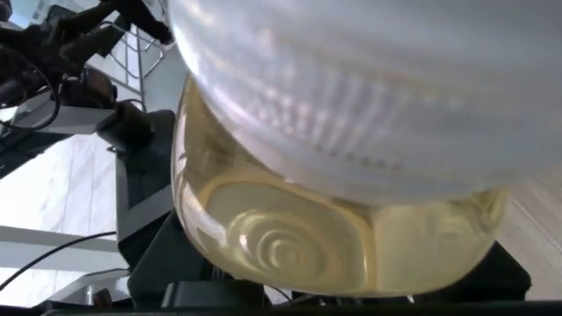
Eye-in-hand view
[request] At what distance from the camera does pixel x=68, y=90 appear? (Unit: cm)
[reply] ~48.2 centimetres
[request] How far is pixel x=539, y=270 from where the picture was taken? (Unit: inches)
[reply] ~10.4 inches
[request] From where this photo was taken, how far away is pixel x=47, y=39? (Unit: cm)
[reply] ~41.0 centimetres
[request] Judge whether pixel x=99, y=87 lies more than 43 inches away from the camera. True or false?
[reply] false
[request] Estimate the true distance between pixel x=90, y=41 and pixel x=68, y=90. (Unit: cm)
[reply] ~10.4 centimetres
